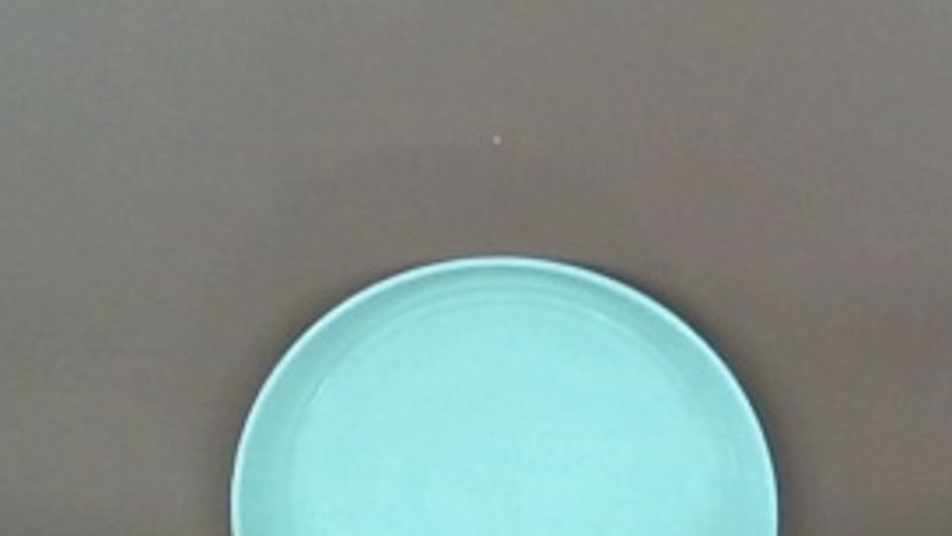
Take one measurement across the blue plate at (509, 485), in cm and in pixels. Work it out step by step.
True span: about 19.7 cm
Opposite edges: (232, 513), (775, 513)
Span in the image = 775 - 232 = 543 px
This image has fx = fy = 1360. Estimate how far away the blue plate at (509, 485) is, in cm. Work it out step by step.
Depth = focal length * true span / span in the image = 1360 * 19.7 / 543 = 49.3 cm
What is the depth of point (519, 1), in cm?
46.5
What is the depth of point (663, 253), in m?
0.490
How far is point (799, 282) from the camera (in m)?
0.493
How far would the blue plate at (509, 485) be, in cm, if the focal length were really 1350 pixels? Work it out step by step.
Depth = focal length * true span / span in the image = 1350 * 19.7 / 543 = 49.0 cm
